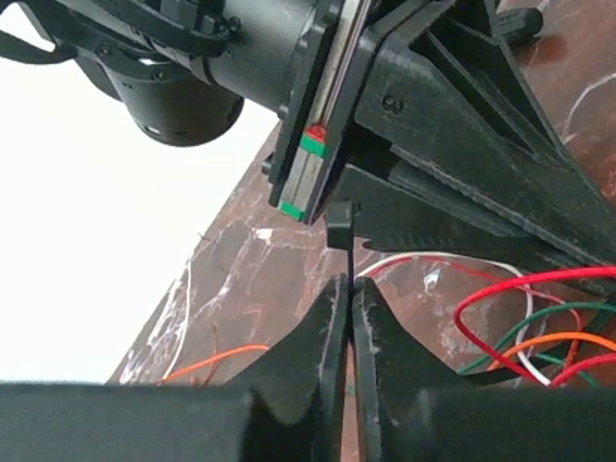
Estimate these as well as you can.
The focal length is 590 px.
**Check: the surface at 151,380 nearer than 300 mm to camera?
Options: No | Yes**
No

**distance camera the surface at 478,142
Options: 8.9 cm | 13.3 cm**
13.3 cm

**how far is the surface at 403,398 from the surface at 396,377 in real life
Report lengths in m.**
0.009 m

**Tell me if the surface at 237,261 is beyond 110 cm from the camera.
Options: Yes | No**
No

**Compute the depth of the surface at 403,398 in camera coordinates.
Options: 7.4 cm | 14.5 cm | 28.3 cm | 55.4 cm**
7.4 cm

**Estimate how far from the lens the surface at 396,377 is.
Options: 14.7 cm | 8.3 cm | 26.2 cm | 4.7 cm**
8.3 cm

